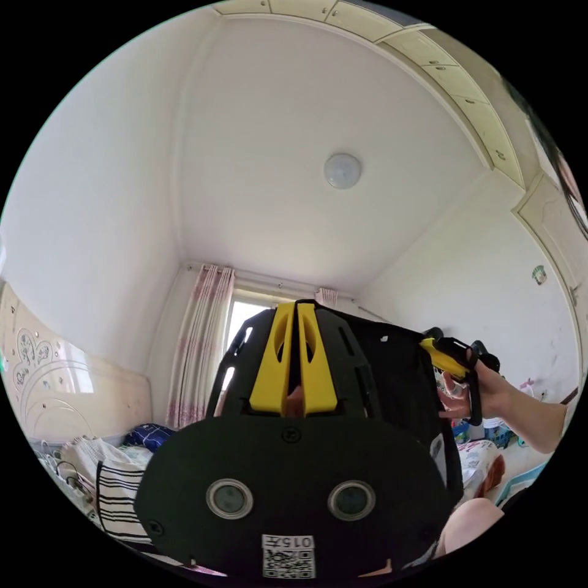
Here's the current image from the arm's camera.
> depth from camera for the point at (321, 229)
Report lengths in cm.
I'd say 244.9 centimetres.
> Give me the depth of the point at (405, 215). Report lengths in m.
Somewhere near 2.148 metres.
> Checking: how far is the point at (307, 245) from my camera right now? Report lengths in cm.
Roughly 270.9 centimetres from the viewpoint.
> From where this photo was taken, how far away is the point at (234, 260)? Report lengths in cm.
The camera is 291.7 centimetres from the point at (234, 260).
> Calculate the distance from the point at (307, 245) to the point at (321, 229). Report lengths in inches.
Roughly 14.6 inches.
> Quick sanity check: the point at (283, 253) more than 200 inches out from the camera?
No.
